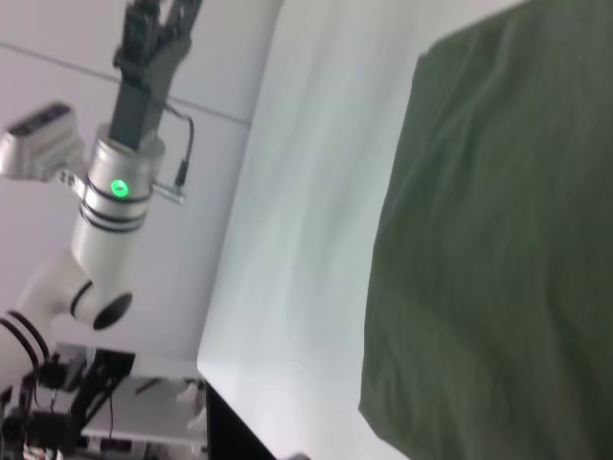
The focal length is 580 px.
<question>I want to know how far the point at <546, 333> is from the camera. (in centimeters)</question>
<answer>24.5 centimeters</answer>
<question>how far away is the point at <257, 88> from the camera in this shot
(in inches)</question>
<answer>37.8 inches</answer>
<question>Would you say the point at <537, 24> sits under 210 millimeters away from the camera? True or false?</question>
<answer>False</answer>
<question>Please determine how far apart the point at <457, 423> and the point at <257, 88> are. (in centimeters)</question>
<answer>76.9 centimeters</answer>
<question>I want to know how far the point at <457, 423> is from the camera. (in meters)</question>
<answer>0.284 meters</answer>
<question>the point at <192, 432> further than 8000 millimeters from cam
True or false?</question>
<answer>False</answer>
